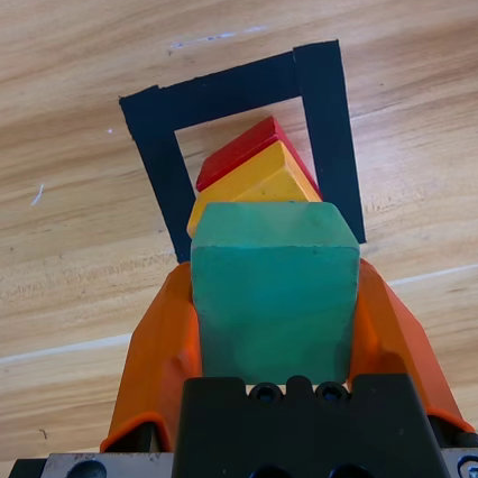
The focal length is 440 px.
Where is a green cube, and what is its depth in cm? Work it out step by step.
Position in the image: (276, 264)
Edges: (193, 292), (356, 292)
Size in the image = 356 − 193 = 163 px
Physical size ≈ 4.0 cm
Distance from the camera = focal length × physical size ÷ size in the image = 440 × 4.0 ÷ 163 = 10.8 cm
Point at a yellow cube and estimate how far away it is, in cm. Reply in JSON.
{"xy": [270, 176], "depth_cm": 14.0}
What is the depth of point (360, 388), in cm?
7.7
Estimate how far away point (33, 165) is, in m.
0.22
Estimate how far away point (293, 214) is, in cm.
12.3
